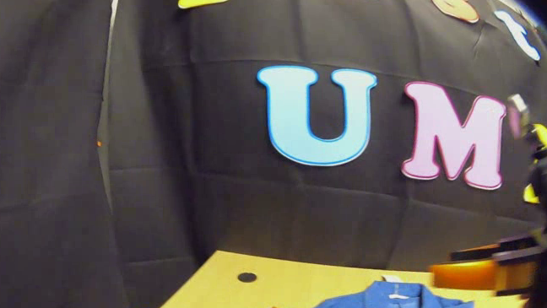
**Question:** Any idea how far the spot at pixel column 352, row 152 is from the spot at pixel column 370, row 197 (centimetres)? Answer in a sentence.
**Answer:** Measured in 3D, the distance from the spot at pixel column 352, row 152 to the spot at pixel column 370, row 197 is 15.4 cm.

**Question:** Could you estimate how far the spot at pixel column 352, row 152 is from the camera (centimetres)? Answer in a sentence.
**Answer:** Along the camera's viewing axis, the spot at pixel column 352, row 152 is 73.6 cm out.

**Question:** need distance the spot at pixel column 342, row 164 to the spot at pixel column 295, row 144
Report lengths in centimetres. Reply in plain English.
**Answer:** Straight-line distance, the spot at pixel column 342, row 164 to the spot at pixel column 295, row 144: 14.2 cm.

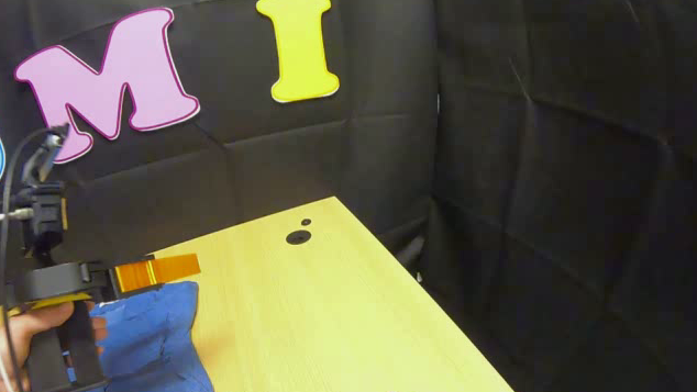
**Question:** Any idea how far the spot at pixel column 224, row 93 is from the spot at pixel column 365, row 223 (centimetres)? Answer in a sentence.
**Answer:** Measured in 3D, the distance from the spot at pixel column 224, row 93 to the spot at pixel column 365, row 223 is 53.8 cm.

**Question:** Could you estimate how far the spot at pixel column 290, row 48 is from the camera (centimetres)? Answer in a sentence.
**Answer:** Along the camera's viewing axis, the spot at pixel column 290, row 48 is 68.9 cm out.

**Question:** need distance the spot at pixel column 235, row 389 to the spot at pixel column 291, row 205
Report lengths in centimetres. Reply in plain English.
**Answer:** Straight-line distance, the spot at pixel column 235, row 389 to the spot at pixel column 291, row 205: 57.2 cm.

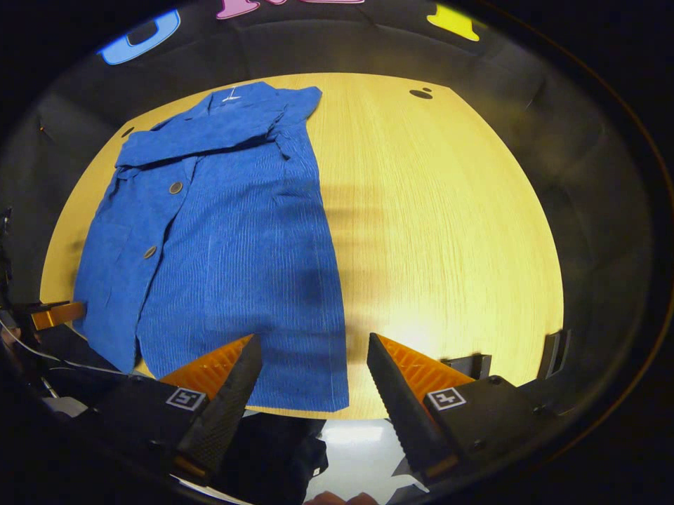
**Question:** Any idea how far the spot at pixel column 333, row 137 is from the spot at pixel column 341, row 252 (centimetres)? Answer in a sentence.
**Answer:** Measured in 3D, the distance from the spot at pixel column 333, row 137 to the spot at pixel column 341, row 252 is 20.1 cm.

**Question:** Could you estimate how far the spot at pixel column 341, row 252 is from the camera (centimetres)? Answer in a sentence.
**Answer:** Along the camera's viewing axis, the spot at pixel column 341, row 252 is 20.7 cm out.

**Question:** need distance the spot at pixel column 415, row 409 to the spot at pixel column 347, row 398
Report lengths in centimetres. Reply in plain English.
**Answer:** Straight-line distance, the spot at pixel column 415, row 409 to the spot at pixel column 347, row 398: 10.1 cm.

